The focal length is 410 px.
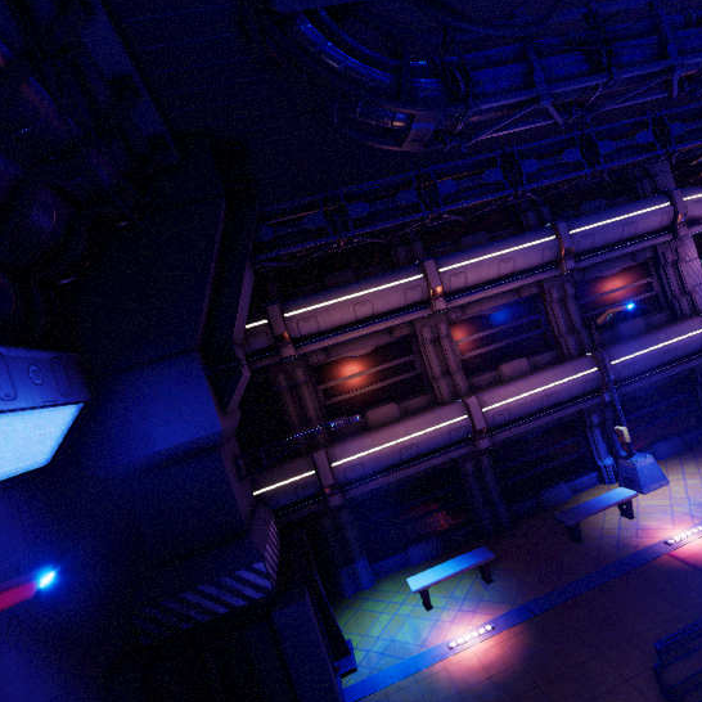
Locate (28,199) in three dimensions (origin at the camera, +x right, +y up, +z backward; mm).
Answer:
(-4690, 2207, -6266)

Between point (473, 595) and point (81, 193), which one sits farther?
point (473, 595)

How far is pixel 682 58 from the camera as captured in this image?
6.49m

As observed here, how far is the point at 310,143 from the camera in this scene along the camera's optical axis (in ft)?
35.1

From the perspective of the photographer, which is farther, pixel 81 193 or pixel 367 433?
pixel 367 433

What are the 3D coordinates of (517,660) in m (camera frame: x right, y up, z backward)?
(3.51, -6.49, -8.42)

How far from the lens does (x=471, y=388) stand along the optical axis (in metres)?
14.1

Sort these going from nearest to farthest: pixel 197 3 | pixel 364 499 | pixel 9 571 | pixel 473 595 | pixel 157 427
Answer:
pixel 197 3
pixel 9 571
pixel 157 427
pixel 473 595
pixel 364 499

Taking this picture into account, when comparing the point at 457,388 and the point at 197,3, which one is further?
the point at 457,388

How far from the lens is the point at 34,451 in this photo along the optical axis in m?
7.41

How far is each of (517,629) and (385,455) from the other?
17.6ft

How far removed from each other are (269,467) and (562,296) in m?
11.7

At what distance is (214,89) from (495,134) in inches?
208

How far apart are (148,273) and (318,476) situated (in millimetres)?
7122

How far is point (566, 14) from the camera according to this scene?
20.6ft

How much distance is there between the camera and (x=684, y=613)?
810 cm

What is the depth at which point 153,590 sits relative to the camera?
8.44 meters

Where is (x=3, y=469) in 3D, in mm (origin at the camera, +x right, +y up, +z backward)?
(-5503, -1893, -6785)

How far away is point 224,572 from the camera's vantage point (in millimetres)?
8562

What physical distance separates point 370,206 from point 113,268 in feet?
19.7

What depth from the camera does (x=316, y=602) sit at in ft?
33.1

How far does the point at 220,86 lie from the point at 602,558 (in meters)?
14.1

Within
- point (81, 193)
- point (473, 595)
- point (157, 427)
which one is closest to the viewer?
point (81, 193)
